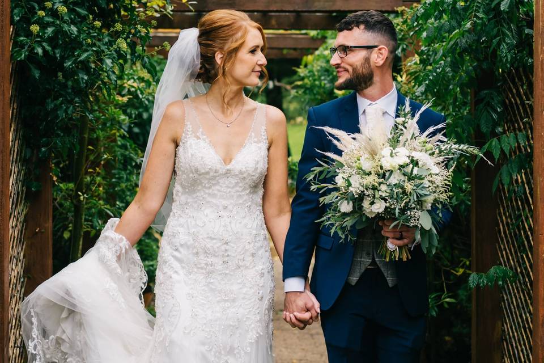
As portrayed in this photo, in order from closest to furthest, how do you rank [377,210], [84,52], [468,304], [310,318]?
[377,210] < [310,318] < [84,52] < [468,304]

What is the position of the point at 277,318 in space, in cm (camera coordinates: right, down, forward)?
(6, 149, 782)

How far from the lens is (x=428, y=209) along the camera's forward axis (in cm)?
281

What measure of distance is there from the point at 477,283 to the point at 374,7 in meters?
2.80

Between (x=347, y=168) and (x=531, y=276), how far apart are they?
1491 millimetres

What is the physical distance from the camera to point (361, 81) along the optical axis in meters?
3.27

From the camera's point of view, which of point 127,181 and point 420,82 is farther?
point 127,181

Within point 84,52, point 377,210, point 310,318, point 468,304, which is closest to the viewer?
point 377,210

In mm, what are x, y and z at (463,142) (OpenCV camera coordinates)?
(1018, -207, 3816)

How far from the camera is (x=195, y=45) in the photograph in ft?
11.9

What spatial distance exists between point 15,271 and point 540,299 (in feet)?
9.13

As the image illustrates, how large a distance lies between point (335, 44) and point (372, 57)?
18cm

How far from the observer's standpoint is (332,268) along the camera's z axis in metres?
3.18

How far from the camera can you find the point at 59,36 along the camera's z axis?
3.79m

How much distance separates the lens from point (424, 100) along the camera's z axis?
15.7 ft

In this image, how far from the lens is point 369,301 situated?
3.14 m

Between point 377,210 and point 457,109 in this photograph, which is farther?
point 457,109

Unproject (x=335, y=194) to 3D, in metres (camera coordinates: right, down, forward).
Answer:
(0.26, 0.05, 2.89)

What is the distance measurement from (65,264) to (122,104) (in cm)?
133

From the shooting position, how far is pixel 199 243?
3418 millimetres

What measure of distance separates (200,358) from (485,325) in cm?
187

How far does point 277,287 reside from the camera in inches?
370

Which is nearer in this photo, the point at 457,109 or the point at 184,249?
the point at 184,249
